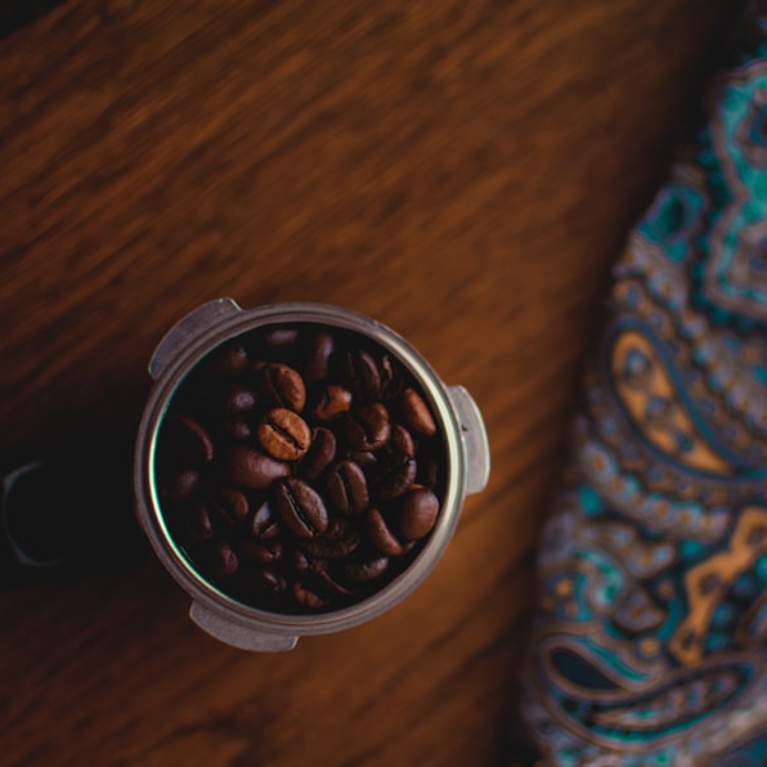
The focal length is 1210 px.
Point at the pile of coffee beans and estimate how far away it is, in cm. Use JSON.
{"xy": [299, 469], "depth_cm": 24.5}
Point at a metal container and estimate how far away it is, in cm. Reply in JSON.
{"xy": [147, 494], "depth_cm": 24.5}
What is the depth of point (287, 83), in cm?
30.8
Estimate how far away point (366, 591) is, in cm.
25.1
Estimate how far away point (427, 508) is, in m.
0.246
